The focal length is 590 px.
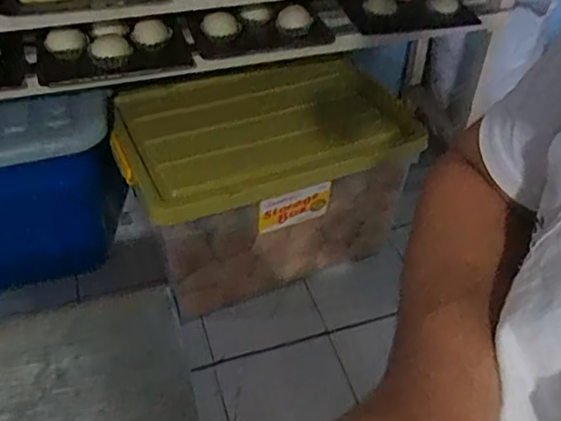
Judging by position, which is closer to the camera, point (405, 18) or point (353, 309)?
point (405, 18)

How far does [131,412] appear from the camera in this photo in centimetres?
51.1

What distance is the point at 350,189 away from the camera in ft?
5.061

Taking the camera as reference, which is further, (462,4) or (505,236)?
(462,4)

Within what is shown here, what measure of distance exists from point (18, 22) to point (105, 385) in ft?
3.016

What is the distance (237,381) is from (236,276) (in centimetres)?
25.8

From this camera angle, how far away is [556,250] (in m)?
0.263

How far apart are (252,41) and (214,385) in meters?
0.813

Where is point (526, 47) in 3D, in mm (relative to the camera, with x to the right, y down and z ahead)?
(748, -495, 1788)

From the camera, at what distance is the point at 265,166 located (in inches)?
52.18

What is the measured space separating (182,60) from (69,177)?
0.410 metres

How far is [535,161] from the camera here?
32.7 centimetres

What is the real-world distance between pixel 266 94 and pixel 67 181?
56.6 cm

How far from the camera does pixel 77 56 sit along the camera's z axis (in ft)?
4.276

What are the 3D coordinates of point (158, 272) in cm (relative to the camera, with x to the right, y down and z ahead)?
(-34.7, 17.6, 167.5)

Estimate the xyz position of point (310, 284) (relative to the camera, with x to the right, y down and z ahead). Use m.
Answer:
(0.082, 0.202, 1.613)

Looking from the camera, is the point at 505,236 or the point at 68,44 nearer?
the point at 505,236

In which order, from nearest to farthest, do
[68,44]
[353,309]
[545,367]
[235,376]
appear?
[545,367] → [68,44] → [235,376] → [353,309]

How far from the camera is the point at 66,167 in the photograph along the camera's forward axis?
4.639ft

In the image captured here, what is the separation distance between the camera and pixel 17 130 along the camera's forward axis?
51.43 inches

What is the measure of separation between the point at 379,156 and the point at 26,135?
81.5cm

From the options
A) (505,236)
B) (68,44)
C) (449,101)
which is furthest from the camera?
(449,101)

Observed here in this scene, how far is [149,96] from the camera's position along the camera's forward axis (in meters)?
1.522
